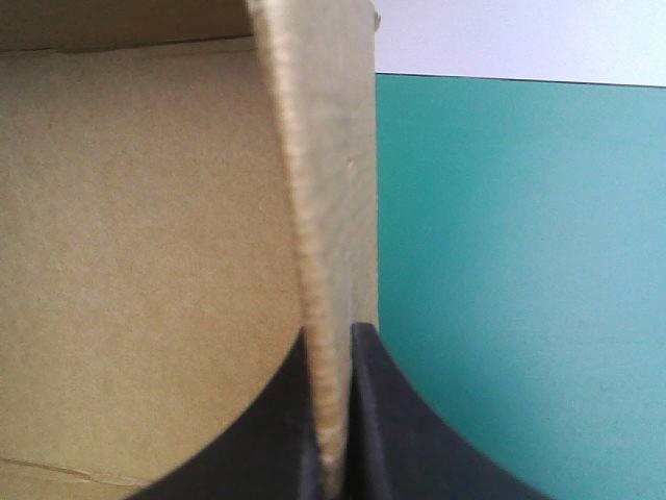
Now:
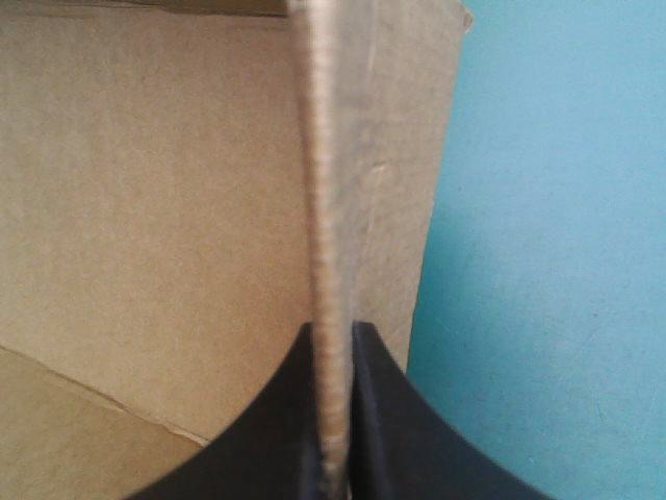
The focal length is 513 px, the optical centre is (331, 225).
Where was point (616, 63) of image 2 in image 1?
[552, 247]
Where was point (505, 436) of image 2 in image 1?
out of view
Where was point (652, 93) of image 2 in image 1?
[582, 275]
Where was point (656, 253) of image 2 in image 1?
[584, 423]
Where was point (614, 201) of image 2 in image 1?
[547, 370]
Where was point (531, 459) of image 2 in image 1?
out of view
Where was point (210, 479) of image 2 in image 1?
on the gripper
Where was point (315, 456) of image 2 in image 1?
on the gripper
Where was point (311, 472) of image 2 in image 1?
on the gripper
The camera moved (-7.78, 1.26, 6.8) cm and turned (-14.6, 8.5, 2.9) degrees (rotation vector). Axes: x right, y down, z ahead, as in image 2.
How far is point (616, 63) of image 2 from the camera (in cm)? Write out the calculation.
Match in image 1: (552, 247)
Lens distortion: small
With the camera's turn undone = (552, 247) rotated by (14.6, -8.5, -2.9) degrees = (468, 108)
Parallax in x = 468 − 616 = -148 px
Pixels from centre = 468 − 331 = 137 px
Depth = (focal length × move right − pixels from centre × move ahead) ÷ parallax = (513 × (-7.78) − 137 × 6.8) ÷ (-148) = (-3991.14 − 931.6) ÷ (-148) = -4922.74 ÷ (-148) = 33.3 cm
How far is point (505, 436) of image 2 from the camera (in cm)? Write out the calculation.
Match in image 1: out of view, so can't triangulate
Estimated depth ≈ 31.1 cm
